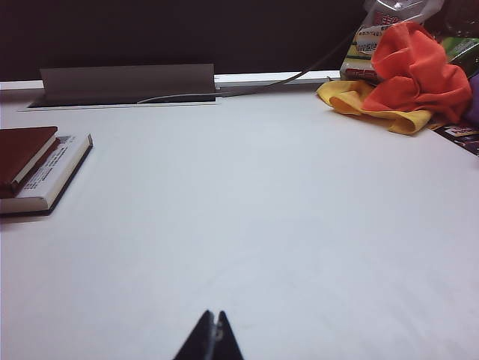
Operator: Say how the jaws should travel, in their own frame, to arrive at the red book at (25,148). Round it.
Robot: 0.26 m left, 0.10 m down, 0.30 m forward
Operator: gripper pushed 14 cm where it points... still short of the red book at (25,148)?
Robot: yes
